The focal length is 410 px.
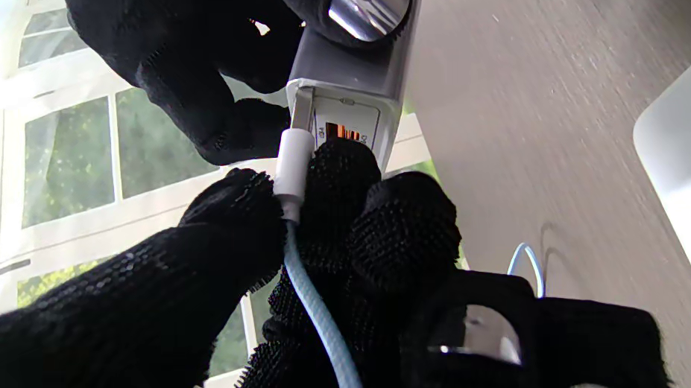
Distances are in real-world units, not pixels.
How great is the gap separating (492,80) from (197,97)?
0.608ft

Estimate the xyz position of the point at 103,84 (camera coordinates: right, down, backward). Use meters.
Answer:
(-0.434, -0.197, -0.757)

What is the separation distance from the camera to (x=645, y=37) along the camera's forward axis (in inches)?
4.97

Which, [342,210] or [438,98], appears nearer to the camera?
[342,210]

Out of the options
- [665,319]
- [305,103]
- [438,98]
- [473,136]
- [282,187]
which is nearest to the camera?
[282,187]

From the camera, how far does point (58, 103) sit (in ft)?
2.480

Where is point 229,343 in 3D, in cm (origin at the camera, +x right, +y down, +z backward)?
(-15.0, 19.5, -53.4)

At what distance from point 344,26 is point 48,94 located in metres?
0.865

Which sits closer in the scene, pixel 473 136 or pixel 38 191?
pixel 473 136

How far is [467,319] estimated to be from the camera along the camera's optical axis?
0.067 meters

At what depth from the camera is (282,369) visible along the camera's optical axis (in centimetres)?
9.0

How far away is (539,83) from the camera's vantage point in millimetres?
200

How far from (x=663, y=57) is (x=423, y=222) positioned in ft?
0.346

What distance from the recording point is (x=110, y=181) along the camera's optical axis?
2.221 feet

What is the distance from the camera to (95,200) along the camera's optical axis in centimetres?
66.8

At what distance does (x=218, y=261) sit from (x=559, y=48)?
6.74 inches

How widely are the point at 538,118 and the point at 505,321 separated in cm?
17.2

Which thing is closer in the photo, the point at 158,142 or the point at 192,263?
the point at 192,263

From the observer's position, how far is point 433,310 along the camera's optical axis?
0.070 meters

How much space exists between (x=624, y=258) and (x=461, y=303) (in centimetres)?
13.4

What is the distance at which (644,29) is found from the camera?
0.126 meters

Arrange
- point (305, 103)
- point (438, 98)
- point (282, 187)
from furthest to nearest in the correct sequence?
point (438, 98) > point (305, 103) > point (282, 187)

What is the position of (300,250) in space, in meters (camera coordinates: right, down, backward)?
(-0.010, 0.013, -0.097)
